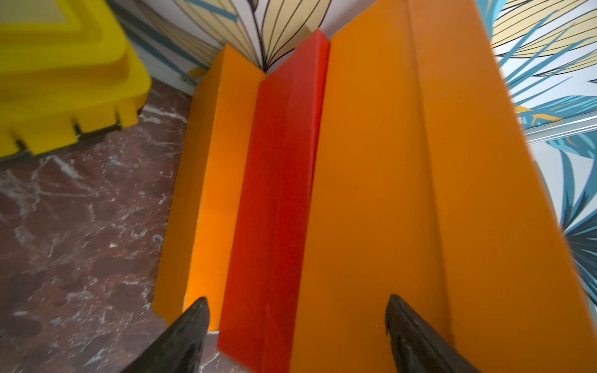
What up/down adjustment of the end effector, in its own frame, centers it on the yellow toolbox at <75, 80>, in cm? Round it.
8 cm up
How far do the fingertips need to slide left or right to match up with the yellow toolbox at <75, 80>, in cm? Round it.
14 cm left
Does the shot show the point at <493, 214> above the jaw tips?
yes
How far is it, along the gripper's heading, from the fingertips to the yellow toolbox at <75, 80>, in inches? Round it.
3 in
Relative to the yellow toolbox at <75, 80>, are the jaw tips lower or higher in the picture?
lower
